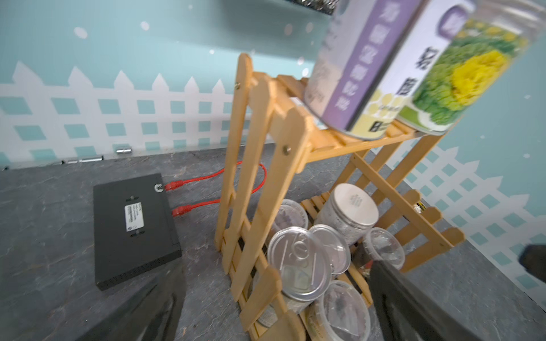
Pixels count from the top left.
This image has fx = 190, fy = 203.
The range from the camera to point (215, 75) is 43cm.
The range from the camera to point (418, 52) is 10cm.
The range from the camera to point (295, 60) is 50cm.
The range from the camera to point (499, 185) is 53cm.
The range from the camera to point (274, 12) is 40cm.
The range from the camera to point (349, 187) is 36cm.
